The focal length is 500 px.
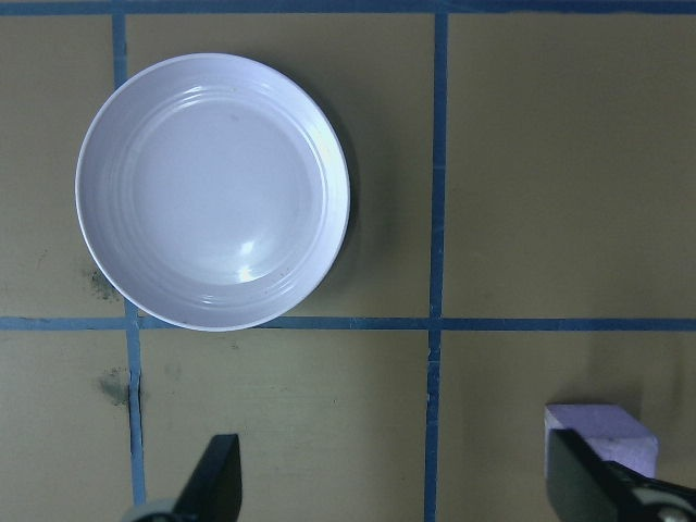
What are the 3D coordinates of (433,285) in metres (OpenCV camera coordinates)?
(0.062, 0.022, 0.396)

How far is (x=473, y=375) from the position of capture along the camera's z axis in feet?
1.322

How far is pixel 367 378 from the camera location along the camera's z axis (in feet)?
1.328

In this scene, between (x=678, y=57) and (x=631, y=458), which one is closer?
(x=631, y=458)

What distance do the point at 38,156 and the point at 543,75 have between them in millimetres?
393

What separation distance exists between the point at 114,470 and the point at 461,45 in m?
0.439

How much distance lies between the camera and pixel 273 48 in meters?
0.380

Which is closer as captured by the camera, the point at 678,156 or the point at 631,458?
the point at 631,458

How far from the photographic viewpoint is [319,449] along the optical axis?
411mm

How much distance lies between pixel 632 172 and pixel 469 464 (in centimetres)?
26.5

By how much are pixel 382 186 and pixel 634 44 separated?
21.7 centimetres

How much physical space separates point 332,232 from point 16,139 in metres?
0.257

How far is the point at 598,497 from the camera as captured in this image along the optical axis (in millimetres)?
114

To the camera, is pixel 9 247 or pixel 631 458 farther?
pixel 9 247

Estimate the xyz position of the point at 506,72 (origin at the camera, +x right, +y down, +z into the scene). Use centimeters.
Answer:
(11.5, -14.0, 37.9)

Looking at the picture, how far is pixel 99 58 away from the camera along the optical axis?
0.382 m

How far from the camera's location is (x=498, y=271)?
15.53 inches

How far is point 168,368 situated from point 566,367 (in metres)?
0.320

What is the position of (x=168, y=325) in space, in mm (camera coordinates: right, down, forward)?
(-149, 54, 402)

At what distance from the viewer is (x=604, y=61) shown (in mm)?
377

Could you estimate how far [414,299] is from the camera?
15.65 inches
